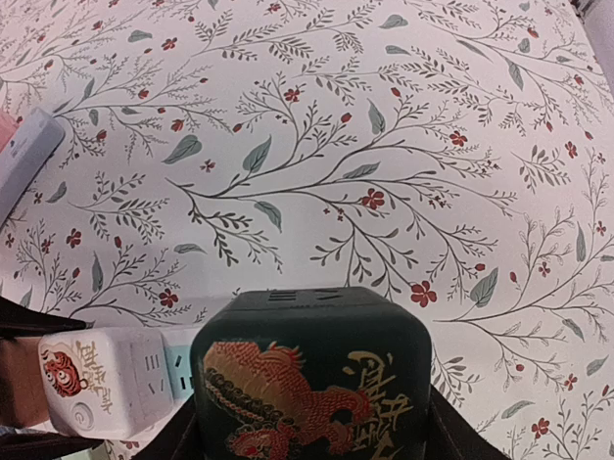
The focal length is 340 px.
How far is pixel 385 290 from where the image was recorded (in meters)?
0.221

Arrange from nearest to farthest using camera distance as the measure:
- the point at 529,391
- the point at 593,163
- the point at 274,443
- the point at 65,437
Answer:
1. the point at 274,443
2. the point at 65,437
3. the point at 529,391
4. the point at 593,163

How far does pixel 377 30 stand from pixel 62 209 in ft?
1.076

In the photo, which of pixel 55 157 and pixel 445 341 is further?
pixel 55 157

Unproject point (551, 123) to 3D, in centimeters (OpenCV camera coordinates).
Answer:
(23.1, -10.0, 24.6)

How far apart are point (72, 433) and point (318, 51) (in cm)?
32.3

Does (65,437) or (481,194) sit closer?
(65,437)

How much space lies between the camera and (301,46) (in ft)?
0.868

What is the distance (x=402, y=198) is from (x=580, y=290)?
0.590 feet

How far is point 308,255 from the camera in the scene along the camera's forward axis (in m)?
0.227

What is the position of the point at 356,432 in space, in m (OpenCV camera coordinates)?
(0.011, 0.046, 0.066)

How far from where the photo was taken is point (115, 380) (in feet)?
0.417

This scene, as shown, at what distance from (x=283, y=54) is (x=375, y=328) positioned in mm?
263

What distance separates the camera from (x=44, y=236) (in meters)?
0.235

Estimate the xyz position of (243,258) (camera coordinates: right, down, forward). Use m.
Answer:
(-0.044, 0.020, 0.227)

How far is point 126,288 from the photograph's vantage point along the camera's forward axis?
22.5cm

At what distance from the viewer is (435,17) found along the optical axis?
27.3 centimetres

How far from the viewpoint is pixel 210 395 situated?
0.214ft

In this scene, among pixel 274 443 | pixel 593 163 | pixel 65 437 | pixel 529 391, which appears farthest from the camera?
pixel 593 163

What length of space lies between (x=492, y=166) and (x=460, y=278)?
9.5cm

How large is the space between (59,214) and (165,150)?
4.57 inches

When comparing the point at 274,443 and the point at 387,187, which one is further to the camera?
the point at 387,187

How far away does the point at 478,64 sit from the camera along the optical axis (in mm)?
259
